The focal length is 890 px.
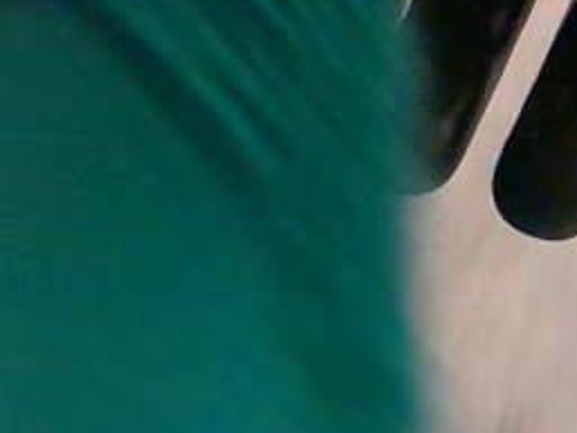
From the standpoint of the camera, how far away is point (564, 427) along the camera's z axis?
0.533m

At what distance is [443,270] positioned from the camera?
0.560 m

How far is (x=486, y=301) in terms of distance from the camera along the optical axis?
55.0cm

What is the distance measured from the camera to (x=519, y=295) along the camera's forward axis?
1.775ft

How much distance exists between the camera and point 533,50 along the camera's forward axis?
1.738ft

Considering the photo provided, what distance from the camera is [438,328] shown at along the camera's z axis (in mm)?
563

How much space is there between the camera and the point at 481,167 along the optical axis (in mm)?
547

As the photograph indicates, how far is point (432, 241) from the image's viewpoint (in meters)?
0.561
